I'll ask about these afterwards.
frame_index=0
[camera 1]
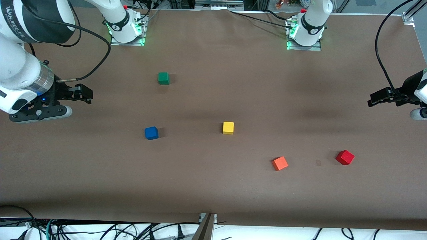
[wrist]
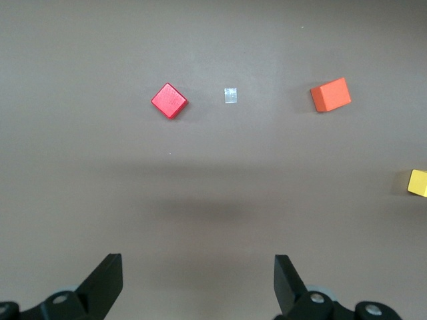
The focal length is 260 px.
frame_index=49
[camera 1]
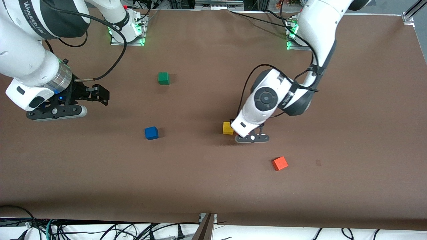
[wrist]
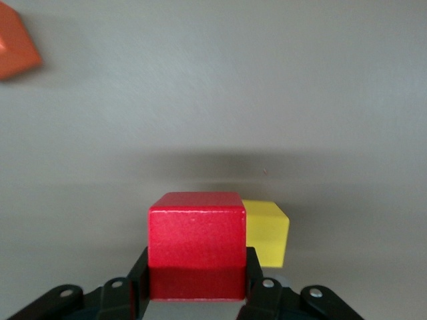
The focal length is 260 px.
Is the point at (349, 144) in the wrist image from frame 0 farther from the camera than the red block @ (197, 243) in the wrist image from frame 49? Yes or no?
yes

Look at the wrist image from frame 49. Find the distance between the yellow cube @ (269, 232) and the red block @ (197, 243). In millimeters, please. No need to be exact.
102 millimeters

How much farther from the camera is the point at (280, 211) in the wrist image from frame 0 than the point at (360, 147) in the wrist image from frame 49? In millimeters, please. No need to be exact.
296 millimeters

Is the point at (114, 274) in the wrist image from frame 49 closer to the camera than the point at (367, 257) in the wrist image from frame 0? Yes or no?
yes

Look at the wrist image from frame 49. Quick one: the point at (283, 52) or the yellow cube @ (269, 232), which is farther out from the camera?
the point at (283, 52)

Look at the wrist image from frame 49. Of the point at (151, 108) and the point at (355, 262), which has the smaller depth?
the point at (151, 108)

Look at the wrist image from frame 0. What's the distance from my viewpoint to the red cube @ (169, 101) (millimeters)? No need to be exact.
492 millimeters

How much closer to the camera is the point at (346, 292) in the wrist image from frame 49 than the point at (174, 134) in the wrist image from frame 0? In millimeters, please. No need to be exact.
239 millimeters

